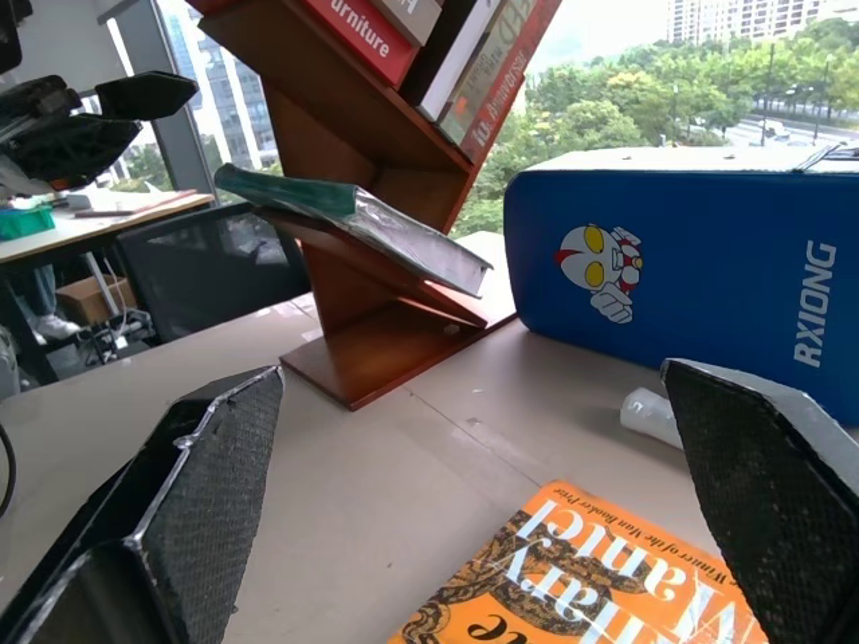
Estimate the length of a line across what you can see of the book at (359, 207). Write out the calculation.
True size ~ 3.2 cm
Opposite edges: (348, 232), (367, 191)
Size in the image = sqrt((367 - 348)**2 + (232 - 191)**2) = 45 px
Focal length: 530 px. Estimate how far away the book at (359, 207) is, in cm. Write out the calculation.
Distance = focal length * true size / size in the image = 530 * 3.2 / 45 = 37.7 cm
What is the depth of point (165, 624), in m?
0.061
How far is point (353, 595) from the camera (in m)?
0.305
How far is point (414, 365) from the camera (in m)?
0.509
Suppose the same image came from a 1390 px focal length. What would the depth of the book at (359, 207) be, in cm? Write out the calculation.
Distance = focal length * true size / size in the image = 1390 * 3.2 / 45 = 98.8 cm
